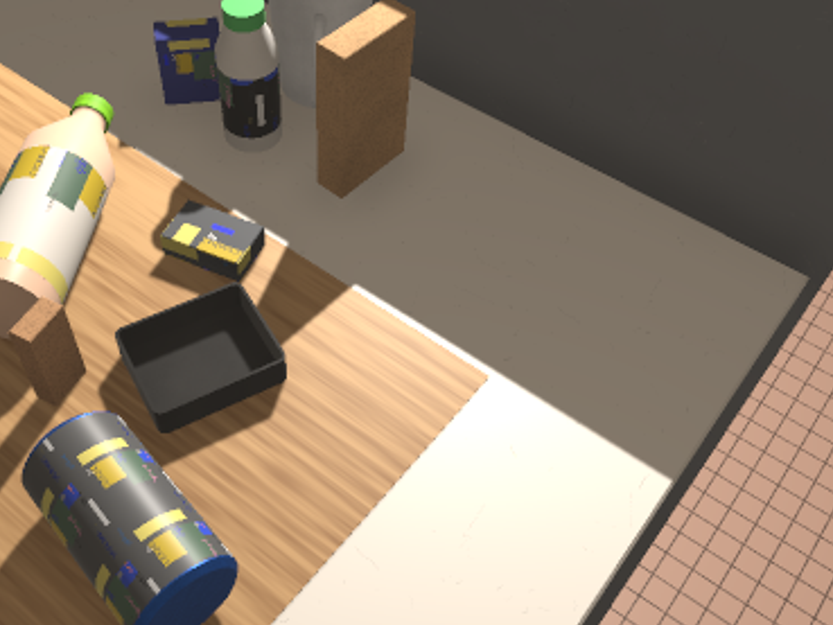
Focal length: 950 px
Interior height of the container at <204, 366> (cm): 2.2
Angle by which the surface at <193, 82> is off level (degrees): 90
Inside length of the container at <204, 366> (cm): 8.6
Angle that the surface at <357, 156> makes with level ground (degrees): 90
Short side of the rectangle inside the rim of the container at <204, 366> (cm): 6.9
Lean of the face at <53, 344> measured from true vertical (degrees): 0
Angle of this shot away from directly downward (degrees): 38
